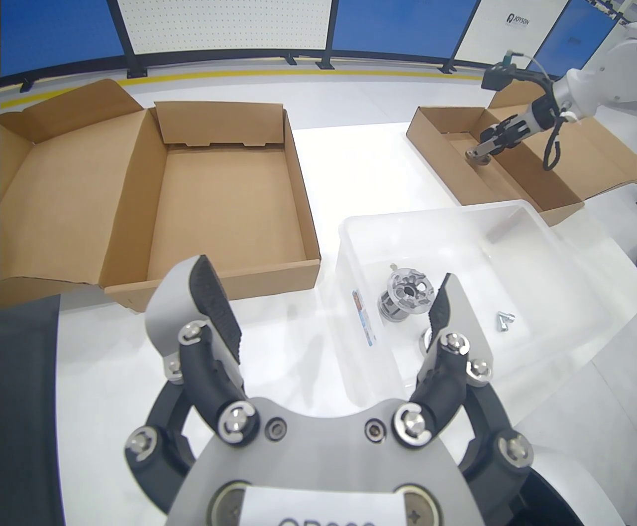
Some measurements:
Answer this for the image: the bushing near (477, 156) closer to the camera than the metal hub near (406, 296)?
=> no
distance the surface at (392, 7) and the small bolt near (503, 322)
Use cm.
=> 213.4
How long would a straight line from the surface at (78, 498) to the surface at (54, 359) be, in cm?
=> 14.9
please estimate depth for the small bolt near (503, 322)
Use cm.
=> 33.1
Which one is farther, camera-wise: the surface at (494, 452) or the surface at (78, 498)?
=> surface at (78, 498)
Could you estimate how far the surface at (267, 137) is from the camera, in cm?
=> 42.3
